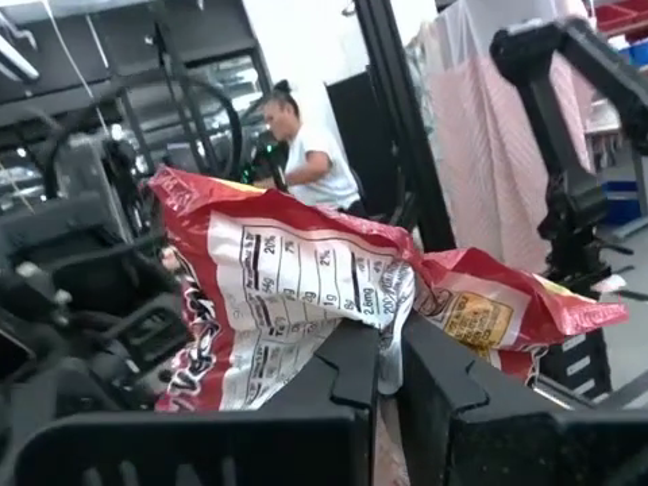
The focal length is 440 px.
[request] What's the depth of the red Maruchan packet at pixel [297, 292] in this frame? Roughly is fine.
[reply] 9 cm.
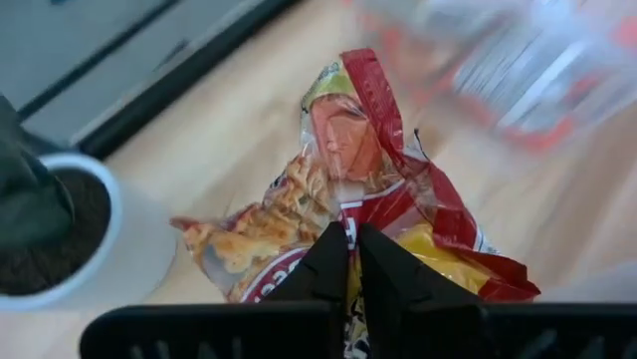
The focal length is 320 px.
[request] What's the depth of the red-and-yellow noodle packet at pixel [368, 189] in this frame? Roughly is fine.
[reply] 12 cm.
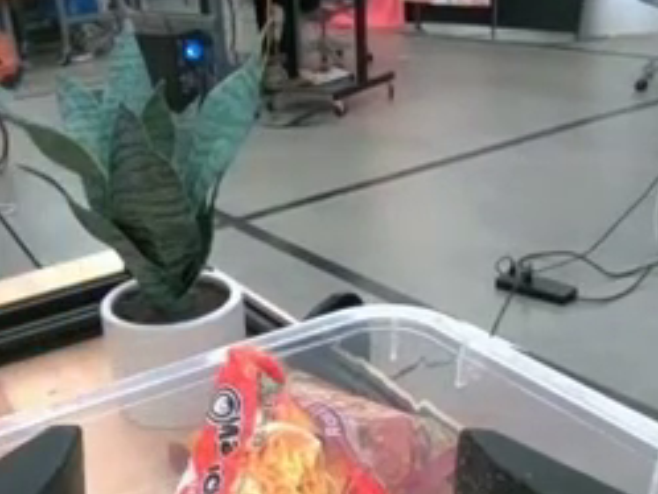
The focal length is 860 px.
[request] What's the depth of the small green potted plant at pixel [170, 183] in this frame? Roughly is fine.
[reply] 49 cm.
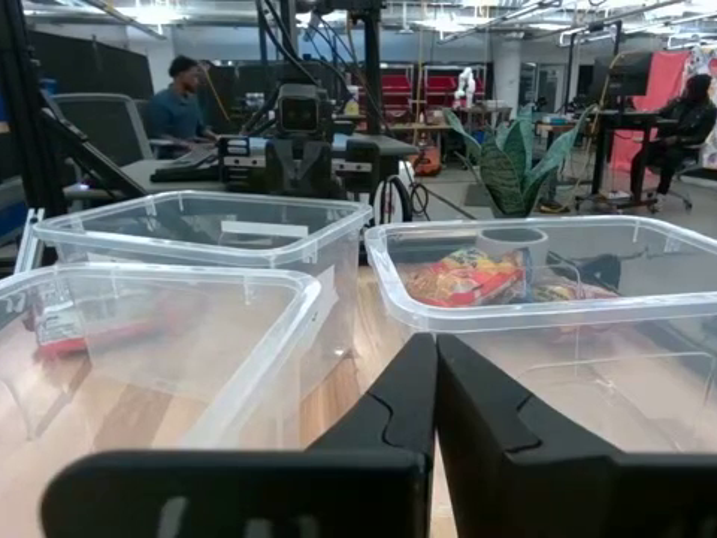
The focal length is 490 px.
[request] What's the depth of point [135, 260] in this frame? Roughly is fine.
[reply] 36 cm.
